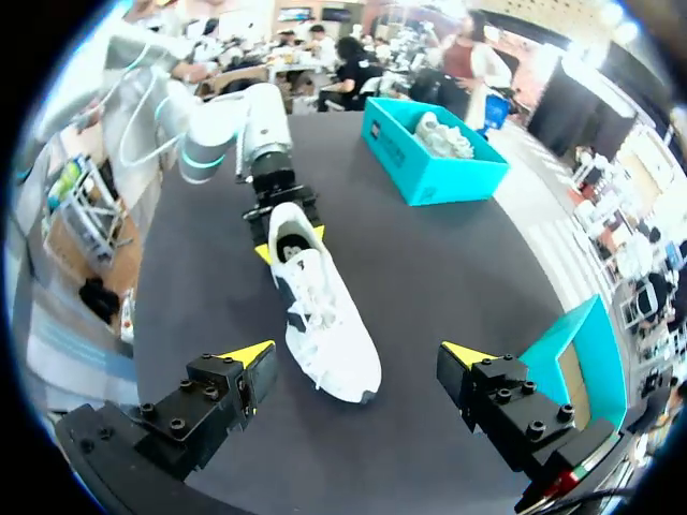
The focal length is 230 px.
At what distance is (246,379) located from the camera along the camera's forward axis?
0.072 metres

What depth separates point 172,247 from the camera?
365 millimetres

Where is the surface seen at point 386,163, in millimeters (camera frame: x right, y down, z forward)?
(75, -265, 554)

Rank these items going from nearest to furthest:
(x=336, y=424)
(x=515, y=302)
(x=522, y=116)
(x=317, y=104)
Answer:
(x=336, y=424)
(x=515, y=302)
(x=317, y=104)
(x=522, y=116)

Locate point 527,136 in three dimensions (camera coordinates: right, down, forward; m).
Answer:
(4.554, -3.431, 4.085)

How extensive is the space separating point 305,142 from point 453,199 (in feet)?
1.519

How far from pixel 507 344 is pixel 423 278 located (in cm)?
22.3

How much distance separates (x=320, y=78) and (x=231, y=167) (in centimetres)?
185.9

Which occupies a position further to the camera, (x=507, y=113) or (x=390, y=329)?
(x=507, y=113)

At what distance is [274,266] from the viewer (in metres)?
0.285

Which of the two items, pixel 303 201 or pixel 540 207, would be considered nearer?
pixel 303 201

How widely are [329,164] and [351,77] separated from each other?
142.0 centimetres

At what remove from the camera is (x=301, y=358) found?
0.276m

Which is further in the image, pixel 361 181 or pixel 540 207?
pixel 540 207

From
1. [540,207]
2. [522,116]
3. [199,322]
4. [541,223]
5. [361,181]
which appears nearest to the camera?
[199,322]

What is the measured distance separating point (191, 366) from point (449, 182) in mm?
539

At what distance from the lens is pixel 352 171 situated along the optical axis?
550 millimetres

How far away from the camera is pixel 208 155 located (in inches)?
12.29

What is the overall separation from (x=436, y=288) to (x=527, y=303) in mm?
253

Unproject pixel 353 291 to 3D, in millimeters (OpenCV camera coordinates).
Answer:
(-8, 46, 376)

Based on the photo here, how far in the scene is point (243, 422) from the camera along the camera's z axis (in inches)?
2.46

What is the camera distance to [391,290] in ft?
1.271

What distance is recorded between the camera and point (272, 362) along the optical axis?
0.323 feet
